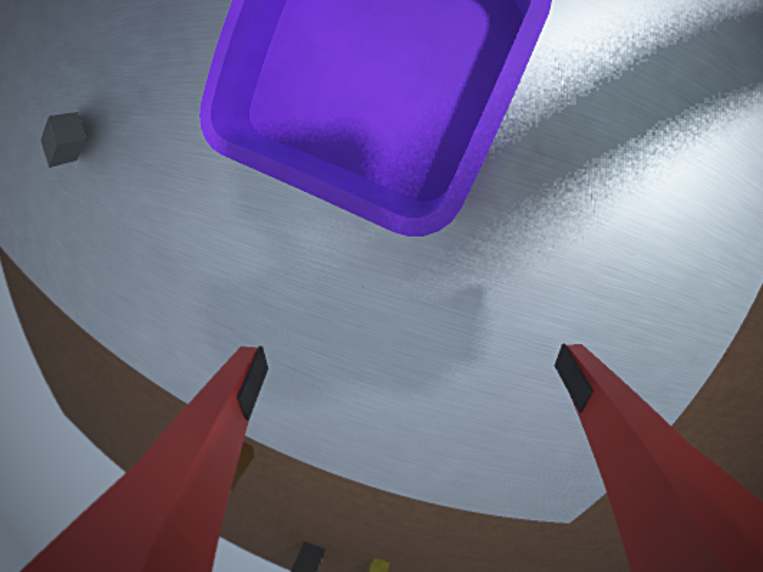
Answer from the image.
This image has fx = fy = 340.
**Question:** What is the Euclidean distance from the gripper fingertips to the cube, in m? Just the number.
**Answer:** 0.322

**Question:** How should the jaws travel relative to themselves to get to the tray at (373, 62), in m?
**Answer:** left by 0.015, then up by 0.096, then forward by 0.086

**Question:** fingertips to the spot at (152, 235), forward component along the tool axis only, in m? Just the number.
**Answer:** 0.126

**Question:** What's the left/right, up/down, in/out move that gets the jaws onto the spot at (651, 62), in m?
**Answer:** right by 0.116, then up by 0.111, then forward by 0.057

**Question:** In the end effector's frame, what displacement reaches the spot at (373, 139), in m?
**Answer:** left by 0.016, then up by 0.059, then forward by 0.084

